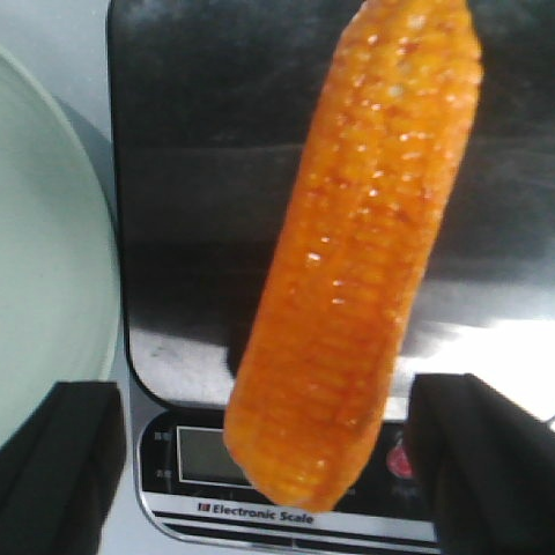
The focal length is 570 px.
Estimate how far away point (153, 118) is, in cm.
17.2
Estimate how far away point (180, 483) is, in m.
0.204
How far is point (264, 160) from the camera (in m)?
0.167
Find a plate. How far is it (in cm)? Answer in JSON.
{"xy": [2, 276], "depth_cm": 22.5}
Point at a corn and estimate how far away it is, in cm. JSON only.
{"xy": [392, 120], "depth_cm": 12.5}
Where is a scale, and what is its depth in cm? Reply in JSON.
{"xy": [215, 80], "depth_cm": 16.7}
